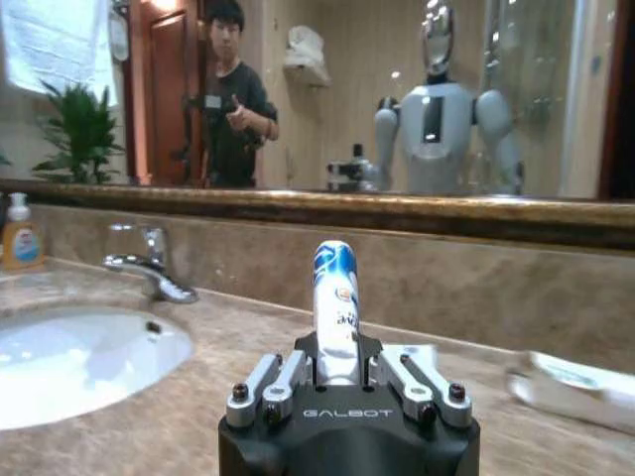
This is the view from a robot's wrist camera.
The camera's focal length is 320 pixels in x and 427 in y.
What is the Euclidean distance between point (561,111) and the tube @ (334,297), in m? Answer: 2.58 m.
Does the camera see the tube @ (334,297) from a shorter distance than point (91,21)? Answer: Yes.
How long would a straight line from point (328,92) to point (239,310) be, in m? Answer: 2.42 m.
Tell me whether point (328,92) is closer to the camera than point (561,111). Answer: No.
